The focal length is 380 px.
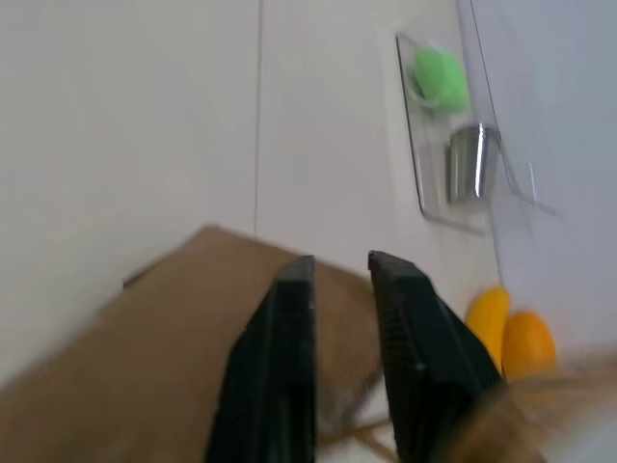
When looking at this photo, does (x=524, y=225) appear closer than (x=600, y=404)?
No

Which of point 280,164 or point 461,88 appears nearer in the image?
point 280,164

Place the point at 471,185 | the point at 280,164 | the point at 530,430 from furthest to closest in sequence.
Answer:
the point at 471,185 > the point at 280,164 > the point at 530,430

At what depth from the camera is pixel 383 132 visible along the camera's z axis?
42.1 cm

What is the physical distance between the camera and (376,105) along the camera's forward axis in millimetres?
423

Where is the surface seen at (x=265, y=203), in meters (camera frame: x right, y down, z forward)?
(-0.028, -0.021, 0.286)

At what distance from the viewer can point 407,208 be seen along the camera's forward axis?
0.422 meters

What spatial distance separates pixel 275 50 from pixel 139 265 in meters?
0.228

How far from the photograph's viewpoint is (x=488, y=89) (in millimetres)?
567

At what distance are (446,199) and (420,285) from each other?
41.2 centimetres

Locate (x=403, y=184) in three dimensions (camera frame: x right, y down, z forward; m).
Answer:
(0.113, -0.053, 0.427)

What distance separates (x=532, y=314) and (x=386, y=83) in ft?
1.123

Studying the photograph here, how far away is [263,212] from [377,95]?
0.762ft

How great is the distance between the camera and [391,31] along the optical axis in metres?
0.488

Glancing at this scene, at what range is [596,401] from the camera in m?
0.064

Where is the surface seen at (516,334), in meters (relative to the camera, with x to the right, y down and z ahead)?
(0.262, 0.126, 0.465)

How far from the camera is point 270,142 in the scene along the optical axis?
0.302 m

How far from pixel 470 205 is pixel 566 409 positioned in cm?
41.4

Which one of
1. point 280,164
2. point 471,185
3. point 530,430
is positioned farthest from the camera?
point 471,185

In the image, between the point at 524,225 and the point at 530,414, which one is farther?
the point at 524,225

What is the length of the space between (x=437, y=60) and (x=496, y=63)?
18.4cm

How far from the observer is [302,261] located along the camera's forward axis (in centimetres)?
8.6

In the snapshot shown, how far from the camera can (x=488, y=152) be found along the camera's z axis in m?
0.463
